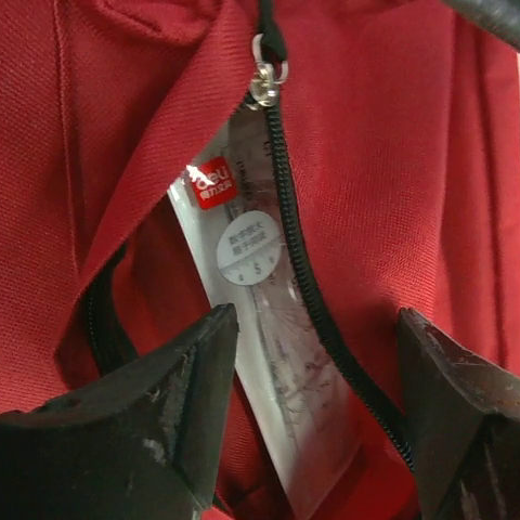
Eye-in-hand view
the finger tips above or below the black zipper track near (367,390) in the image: above
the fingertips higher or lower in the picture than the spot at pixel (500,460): higher
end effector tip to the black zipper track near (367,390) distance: 2.7 centimetres
